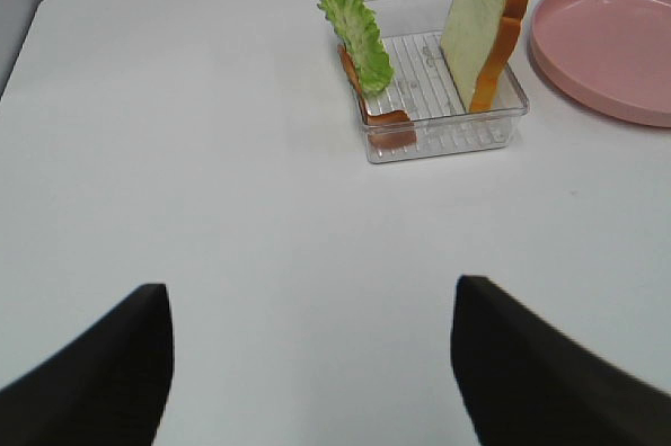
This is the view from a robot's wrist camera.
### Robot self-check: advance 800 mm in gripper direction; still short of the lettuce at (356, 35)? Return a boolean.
false

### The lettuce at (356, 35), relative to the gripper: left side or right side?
Right!

